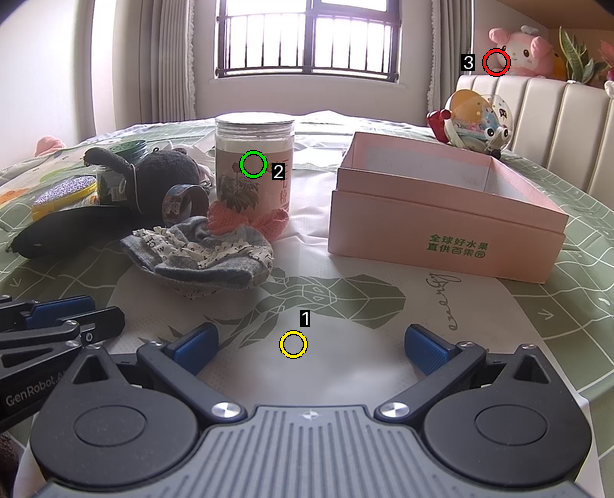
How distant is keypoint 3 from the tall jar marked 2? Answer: About 157.1 centimetres
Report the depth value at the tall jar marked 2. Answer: About 22.8 centimetres
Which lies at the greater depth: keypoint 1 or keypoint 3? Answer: Keypoint 3
